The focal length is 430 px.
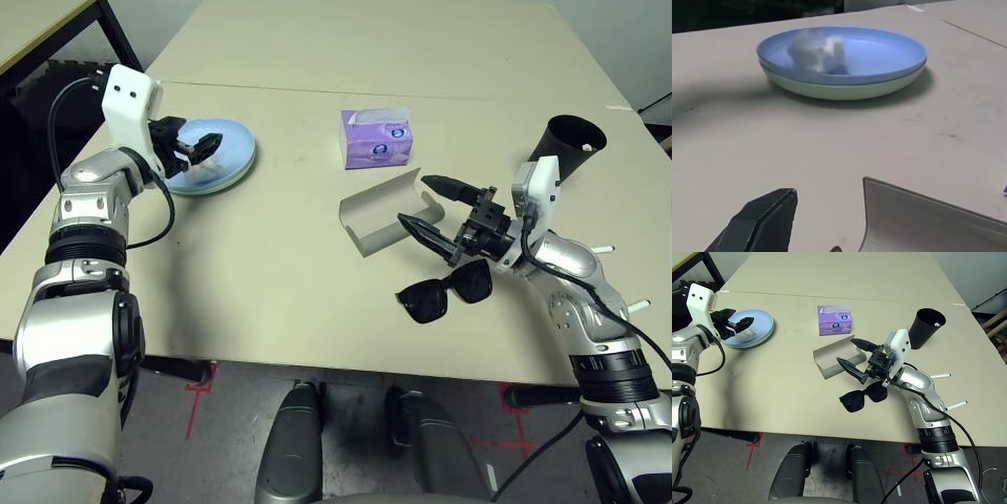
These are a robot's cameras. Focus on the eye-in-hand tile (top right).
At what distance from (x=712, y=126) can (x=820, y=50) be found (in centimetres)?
13.3

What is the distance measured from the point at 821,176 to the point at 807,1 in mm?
166

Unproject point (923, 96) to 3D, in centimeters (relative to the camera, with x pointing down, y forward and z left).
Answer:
(-3.1, 46.7, -9.2)

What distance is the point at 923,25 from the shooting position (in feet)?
2.363

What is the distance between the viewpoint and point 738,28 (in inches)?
27.42

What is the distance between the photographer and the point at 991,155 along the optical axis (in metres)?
0.363

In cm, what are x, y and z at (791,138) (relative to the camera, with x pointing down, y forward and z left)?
(1.3, 38.8, 4.2)

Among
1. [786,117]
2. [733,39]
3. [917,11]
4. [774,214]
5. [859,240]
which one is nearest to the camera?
[774,214]

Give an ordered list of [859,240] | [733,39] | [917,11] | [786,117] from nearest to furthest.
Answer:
[859,240], [786,117], [733,39], [917,11]

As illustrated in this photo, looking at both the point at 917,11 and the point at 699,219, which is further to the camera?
the point at 917,11

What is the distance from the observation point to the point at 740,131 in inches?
15.78

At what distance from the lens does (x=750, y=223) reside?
99 mm

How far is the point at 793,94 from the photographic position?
0.473 metres

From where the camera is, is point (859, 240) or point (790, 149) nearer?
point (859, 240)

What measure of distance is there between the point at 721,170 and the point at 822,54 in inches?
6.59

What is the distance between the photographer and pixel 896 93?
1.561 ft

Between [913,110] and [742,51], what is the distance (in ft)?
0.895

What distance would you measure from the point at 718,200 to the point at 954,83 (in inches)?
12.26

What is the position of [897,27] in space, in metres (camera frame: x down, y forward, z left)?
(-0.157, 0.705, -0.095)

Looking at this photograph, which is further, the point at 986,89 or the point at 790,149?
the point at 986,89

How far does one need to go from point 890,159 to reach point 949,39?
0.359 m

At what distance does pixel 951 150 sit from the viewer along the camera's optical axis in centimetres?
36.9

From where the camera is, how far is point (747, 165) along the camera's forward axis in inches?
13.77
